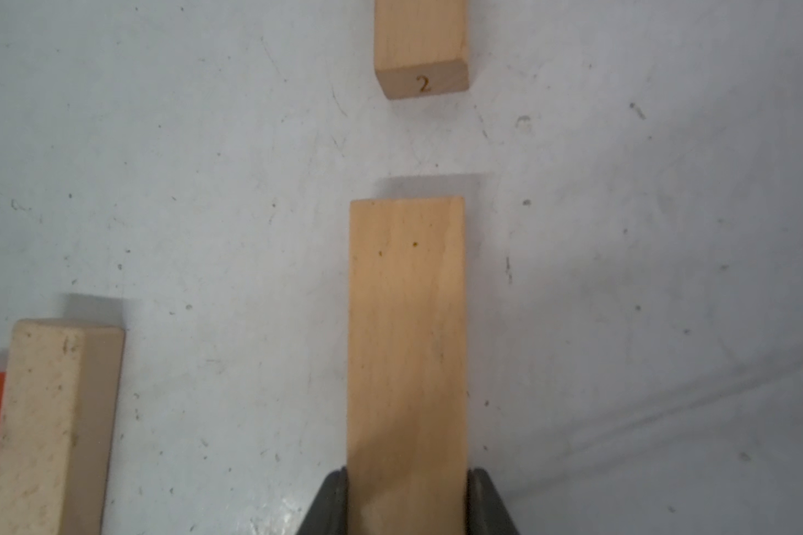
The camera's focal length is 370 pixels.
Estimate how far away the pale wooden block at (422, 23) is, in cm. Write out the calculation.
Physical size ~ 2.4 cm
Opposite edges: (375, 24), (467, 23)
Size in pixels = sqrt((467 - 375)**2 + (24 - 23)**2) = 92 px
Depth = focal length * physical size / size in pixels = 370 * 2.4 / 92 = 9.7 cm
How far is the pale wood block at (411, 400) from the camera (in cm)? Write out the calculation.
Physical size ~ 2.9 cm
Opposite edges: (347, 400), (466, 400)
Size in pixels = 466 - 347 = 119 px
Depth = focal length * physical size / size in pixels = 370 * 2.9 / 119 = 9.0 cm
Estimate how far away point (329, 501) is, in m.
0.082
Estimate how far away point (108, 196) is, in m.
0.129
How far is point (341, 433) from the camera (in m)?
0.107
